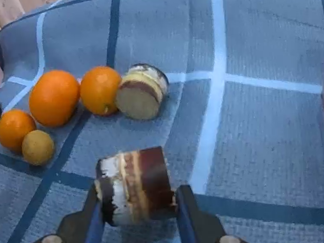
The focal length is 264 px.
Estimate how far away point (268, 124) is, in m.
0.158
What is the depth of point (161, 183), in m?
0.103
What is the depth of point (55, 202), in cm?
16.2
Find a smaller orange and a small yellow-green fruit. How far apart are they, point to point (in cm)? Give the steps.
Smaller orange: pixel (15, 130), depth: about 19.5 cm
Small yellow-green fruit: pixel (37, 147), depth: about 18.1 cm
Offset in the image plane: about 2.8 cm
Depth offset = 19.5 - 18.1 = 1.4 cm
Distance = sqrt(offset in the image plane^2 + depth offset^2) = sqrt(2.8^2 + 1.4^2) = 3.1 cm
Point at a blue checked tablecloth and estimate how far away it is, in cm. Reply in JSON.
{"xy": [254, 99], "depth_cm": 17.4}
